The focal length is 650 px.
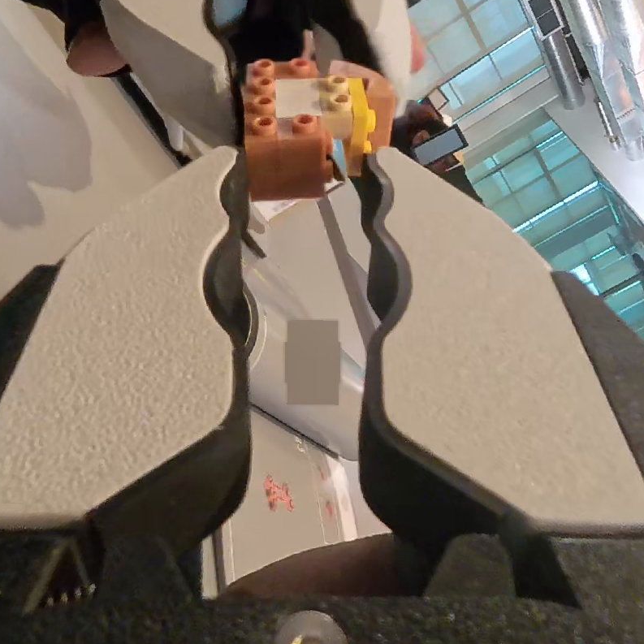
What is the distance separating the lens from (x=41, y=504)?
0.067 meters

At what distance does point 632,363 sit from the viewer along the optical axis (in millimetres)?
83

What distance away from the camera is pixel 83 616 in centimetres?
5.6

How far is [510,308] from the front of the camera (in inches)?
3.52

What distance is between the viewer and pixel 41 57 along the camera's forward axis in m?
0.329

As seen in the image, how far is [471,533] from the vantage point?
71mm

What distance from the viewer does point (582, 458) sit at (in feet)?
0.241
